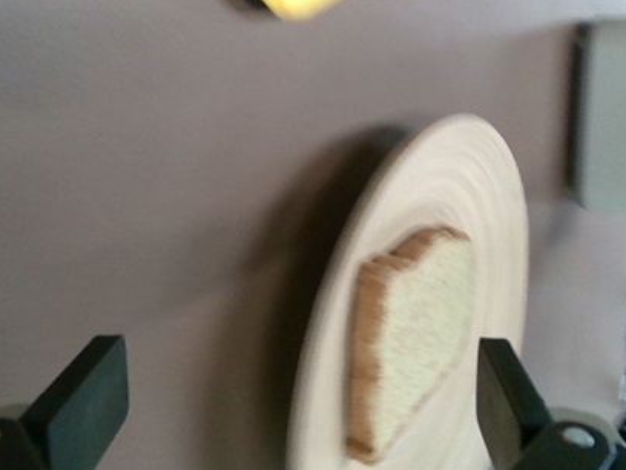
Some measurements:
Question: For alignment with the plate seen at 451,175, how should the TCP move across and up or down in its own frame?
Answer: 3.3in right and 0.9in up

Question: Ignoring left-right and up-down, how far ahead of the fingers along the gripper's axis is the bread seen at 415,294?
Answer: 6.6in

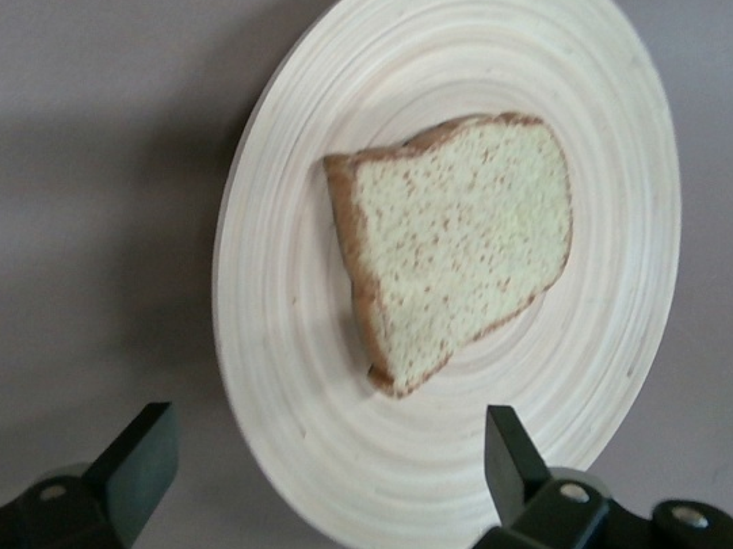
Question: For alignment with the bread seen at 454,218, how should the TCP move across and up or down in its own frame?
Answer: 2.1in right and 2.5in up

Question: Ignoring left-right and up-down, how far ahead of the fingers along the gripper's axis is the plate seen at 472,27?
Answer: 4.0in

